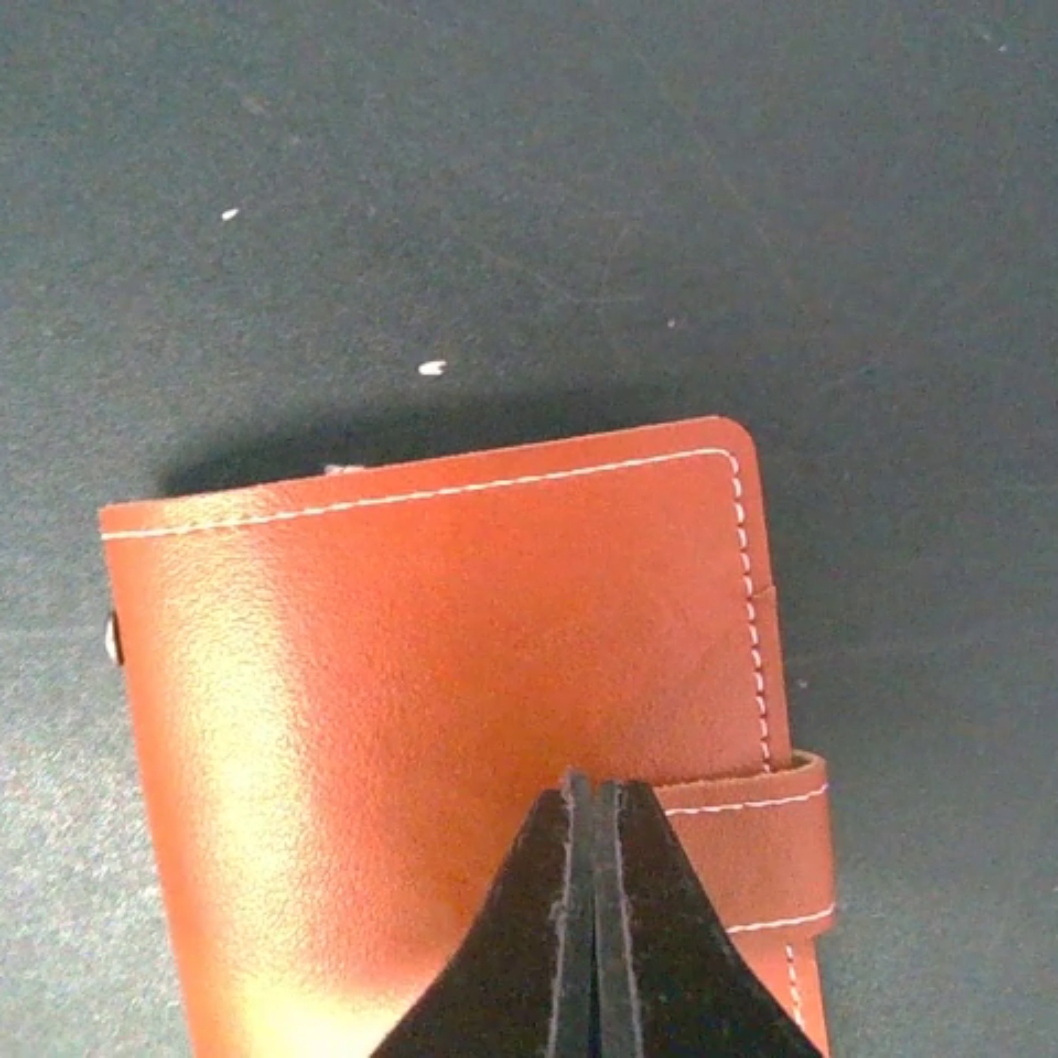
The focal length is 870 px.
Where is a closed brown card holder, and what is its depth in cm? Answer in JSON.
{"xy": [446, 706], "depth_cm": 9.6}
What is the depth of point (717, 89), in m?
0.113
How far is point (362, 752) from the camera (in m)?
0.096
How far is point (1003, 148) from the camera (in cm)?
11.6
